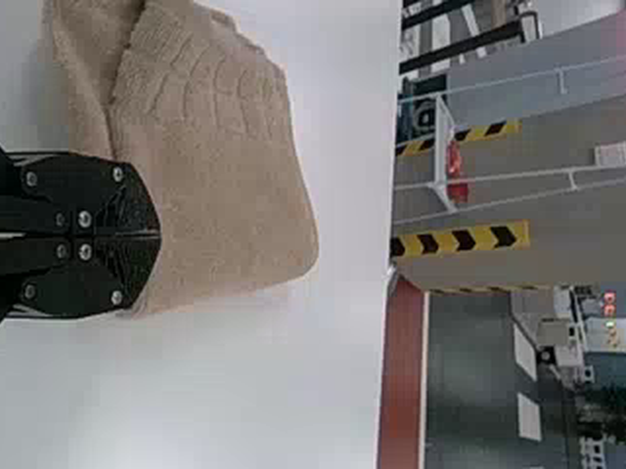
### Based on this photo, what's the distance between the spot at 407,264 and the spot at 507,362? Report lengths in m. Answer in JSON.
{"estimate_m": 3.71}

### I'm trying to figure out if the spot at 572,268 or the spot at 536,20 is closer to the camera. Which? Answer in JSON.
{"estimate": "spot at 572,268"}

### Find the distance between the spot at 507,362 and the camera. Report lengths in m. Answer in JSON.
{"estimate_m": 5.40}

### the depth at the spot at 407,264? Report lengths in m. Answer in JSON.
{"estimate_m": 2.56}

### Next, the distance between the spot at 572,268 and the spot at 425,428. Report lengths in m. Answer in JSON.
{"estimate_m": 1.41}

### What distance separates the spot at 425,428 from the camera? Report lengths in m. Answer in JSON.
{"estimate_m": 2.86}

